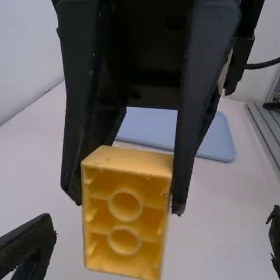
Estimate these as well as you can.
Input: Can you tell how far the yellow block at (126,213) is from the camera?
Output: around 88 mm
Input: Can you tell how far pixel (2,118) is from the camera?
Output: around 585 mm
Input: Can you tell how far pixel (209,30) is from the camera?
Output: around 82 mm
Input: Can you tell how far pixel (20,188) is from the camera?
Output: around 417 mm
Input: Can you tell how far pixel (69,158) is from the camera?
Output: around 85 mm
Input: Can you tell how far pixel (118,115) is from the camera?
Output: around 134 mm
